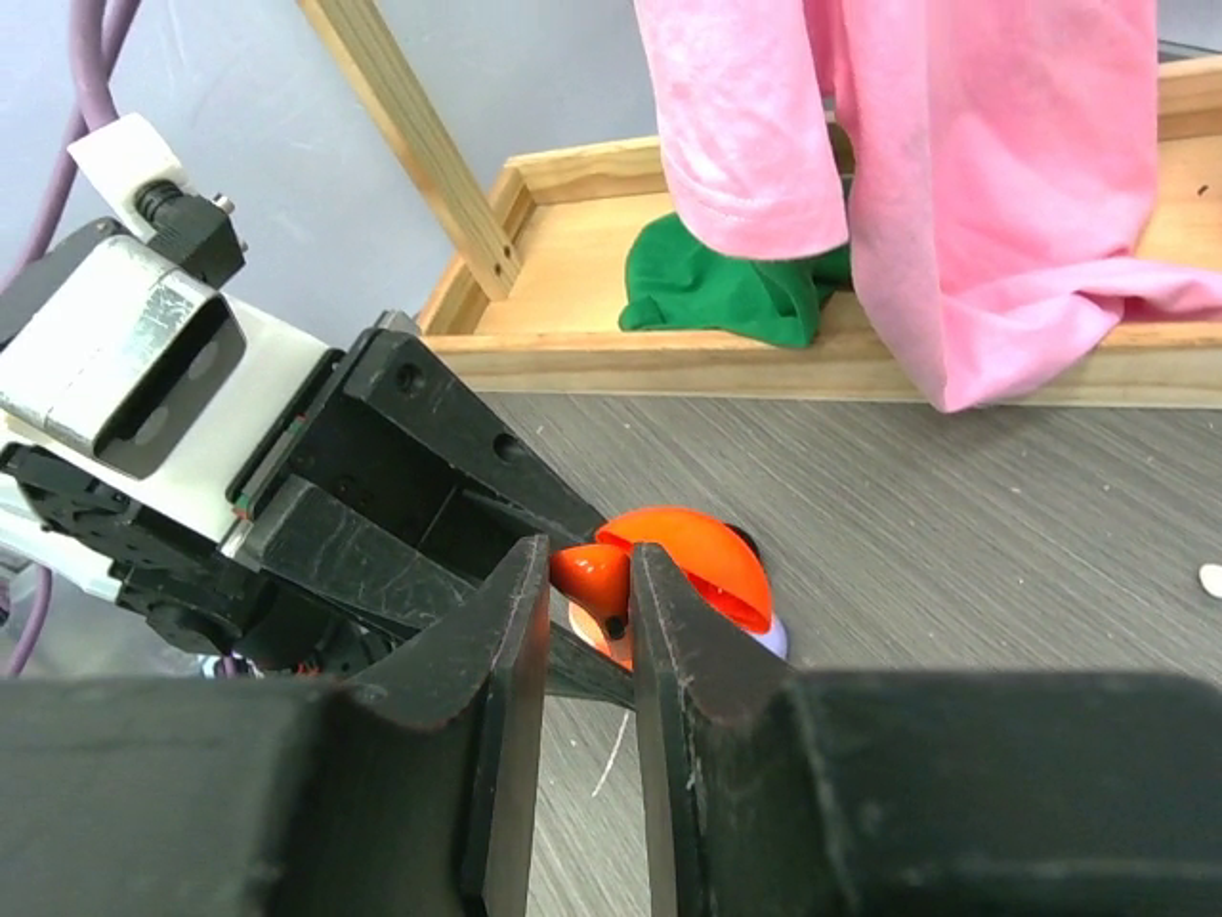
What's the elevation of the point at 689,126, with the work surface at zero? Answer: 26.7 cm.
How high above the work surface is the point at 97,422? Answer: 32.5 cm.
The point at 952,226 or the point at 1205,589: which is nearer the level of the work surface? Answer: The point at 1205,589.
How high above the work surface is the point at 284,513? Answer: 28.0 cm.
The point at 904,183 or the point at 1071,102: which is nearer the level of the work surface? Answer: The point at 1071,102.
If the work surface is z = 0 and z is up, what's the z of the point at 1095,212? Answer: 5.0 cm.
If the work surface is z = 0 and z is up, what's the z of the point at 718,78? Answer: 28.1 cm.
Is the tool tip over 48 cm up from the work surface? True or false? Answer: False.
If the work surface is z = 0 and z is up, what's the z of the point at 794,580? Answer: 0.0 cm.
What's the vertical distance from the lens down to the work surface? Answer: 39.5 cm.
